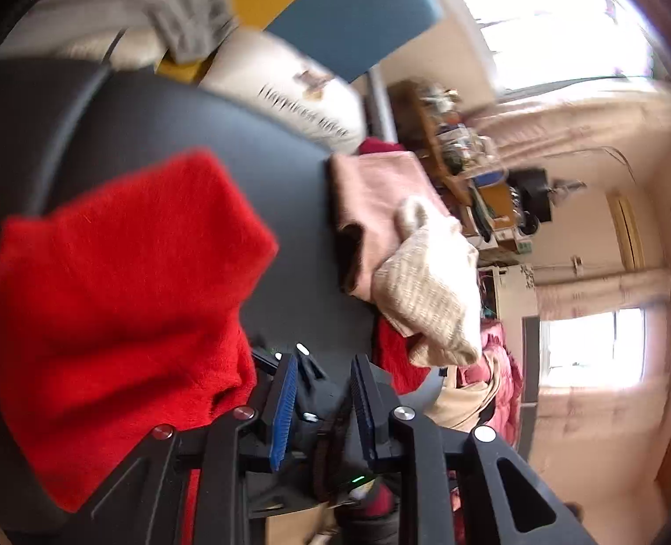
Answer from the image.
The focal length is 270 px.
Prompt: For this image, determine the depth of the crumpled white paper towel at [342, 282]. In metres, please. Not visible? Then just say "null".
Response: null

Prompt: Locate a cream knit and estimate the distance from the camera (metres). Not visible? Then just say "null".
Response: [432, 286], 0.457 metres

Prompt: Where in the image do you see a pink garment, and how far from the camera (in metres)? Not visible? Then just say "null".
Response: [375, 202], 0.474 metres

